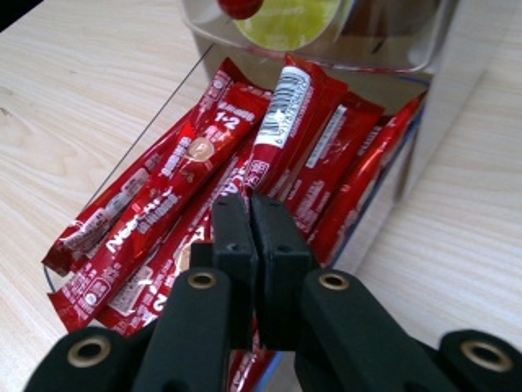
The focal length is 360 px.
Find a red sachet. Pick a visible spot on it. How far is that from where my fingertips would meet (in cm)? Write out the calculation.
Where the fingertips would meet: pixel (237, 216), depth ≈ 11.2 cm
Red sachet: pixel (338, 218), depth ≈ 13.5 cm
Ahead = object depth - fingertip depth = 13.5 - 11.2 = 2.3 cm
Right of the fingertips ≈ 4.0 cm
Down from the fingertips ≈ 0.2 cm
Total distance = √(ahead² + right² + down²) = √(2.3² + 4.0² + 0.2²) = 4.6 cm
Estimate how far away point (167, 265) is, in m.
0.165
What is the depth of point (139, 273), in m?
0.168
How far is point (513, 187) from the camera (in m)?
0.197
